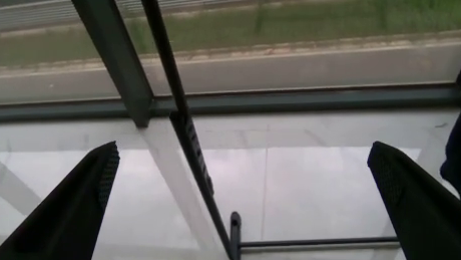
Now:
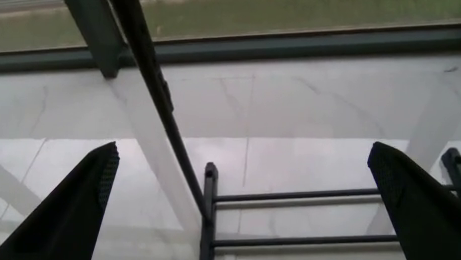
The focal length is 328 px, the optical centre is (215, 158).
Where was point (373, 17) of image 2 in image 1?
[373, 77]
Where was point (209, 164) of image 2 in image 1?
[234, 213]
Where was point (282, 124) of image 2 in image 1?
[294, 175]
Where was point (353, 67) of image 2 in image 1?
[356, 120]
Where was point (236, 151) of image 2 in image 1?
[255, 200]
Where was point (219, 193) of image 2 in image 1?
[243, 239]
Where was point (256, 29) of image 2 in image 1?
[270, 85]
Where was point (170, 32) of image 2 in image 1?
[196, 87]
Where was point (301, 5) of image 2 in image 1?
[310, 68]
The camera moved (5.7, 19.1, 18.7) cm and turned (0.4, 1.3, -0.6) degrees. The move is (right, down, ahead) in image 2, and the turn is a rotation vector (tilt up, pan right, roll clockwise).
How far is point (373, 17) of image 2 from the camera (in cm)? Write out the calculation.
Same point in image 1: (373, 77)
Lens distortion: small
Without the rotation = (373, 77) rotated by (-0.4, -1.3, 0.6) degrees = (364, 82)
Parallax in y = 82 - 17 = 65 px
Pixels from centre = 82 - 158 = -76 px
Depth = (focal length × move down - pixels from centre × move ahead) / parallax = (328 × 19.1 - (-76) × 18.7) / 65 = (6264.8 - (-1421.2)) / 65 = 7686 / 65 = 118.2 cm
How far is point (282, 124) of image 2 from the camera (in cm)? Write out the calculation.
Same point in image 1: (294, 175)
Lens distortion: small
Without the rotation = (294, 175) rotated by (-0.4, -1.3, 0.6) degrees = (286, 178)
Parallax in y = 178 - 124 = 54 px
Pixels from centre = 178 - 158 = 20 px
Depth = (focal length × move down - pixels from centre × move ahead) / parallax = (328 × 19.1 - 20 × 18.7) / 54 = (6264.8 - 374) / 54 = 5890.8 / 54 = 109.1 cm
